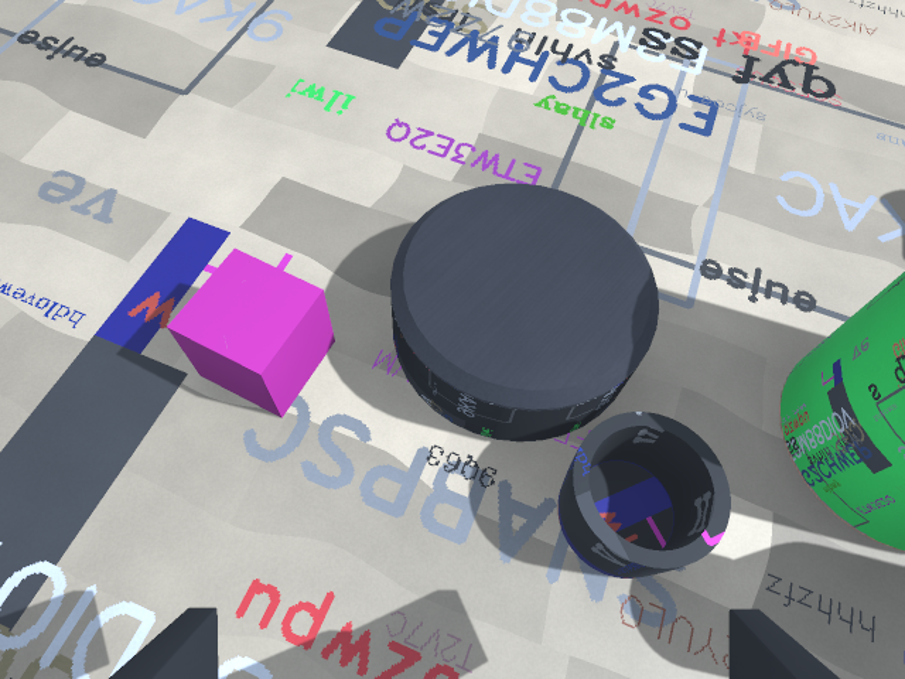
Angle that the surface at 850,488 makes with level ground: 90°
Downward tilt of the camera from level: 61°
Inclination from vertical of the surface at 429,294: 90°
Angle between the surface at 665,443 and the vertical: 3°
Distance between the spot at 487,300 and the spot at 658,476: 7.6 cm
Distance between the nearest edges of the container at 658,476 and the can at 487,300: 0.7 cm
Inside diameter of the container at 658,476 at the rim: 3.4 cm
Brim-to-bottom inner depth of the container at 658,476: 2.6 cm
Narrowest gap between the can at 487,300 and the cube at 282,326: 2.0 cm
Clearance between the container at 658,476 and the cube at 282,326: 8.8 cm
